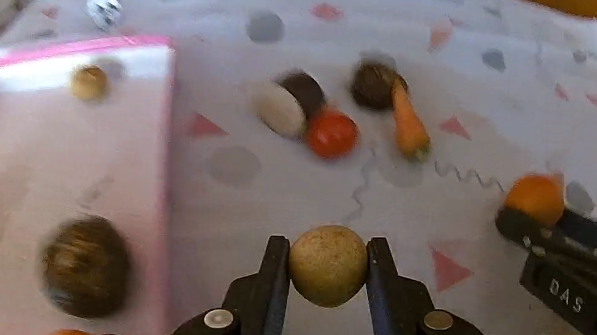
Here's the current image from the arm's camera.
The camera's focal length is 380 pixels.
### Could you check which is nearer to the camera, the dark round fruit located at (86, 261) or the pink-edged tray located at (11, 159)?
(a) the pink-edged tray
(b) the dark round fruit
b

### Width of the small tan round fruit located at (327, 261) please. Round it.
2cm

